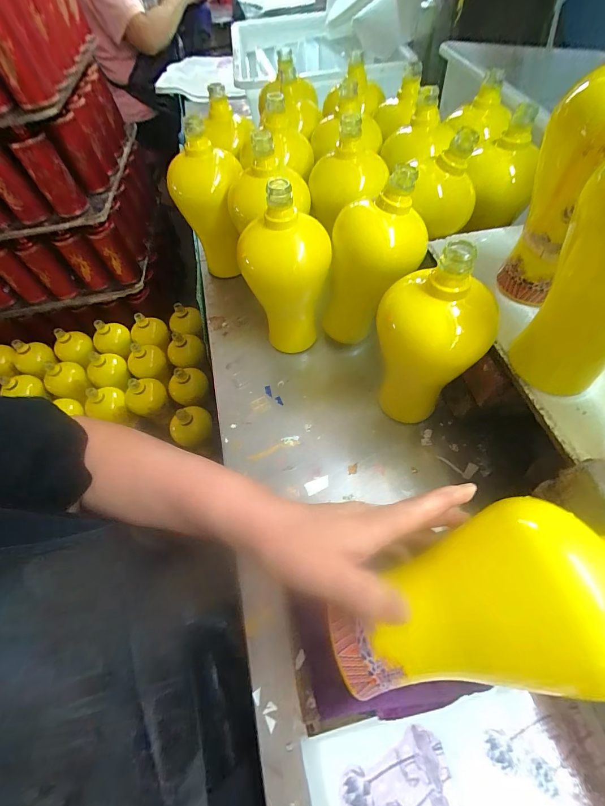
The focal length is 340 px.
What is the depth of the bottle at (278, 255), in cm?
42.8
